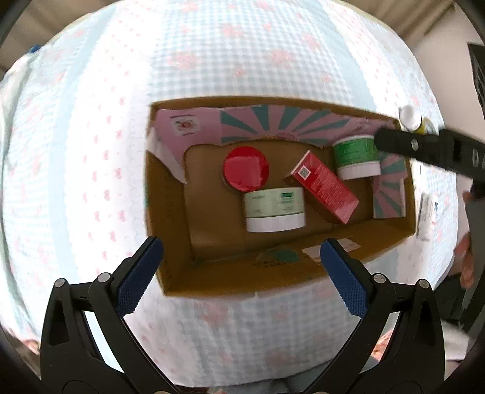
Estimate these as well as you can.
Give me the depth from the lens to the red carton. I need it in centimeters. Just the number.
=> 22
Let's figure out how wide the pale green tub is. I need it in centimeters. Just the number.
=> 4
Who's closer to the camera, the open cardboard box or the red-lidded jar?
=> open cardboard box
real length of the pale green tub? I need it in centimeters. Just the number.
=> 7
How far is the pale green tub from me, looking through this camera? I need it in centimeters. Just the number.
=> 18
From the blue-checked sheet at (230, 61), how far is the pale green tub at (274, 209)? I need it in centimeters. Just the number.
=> 25
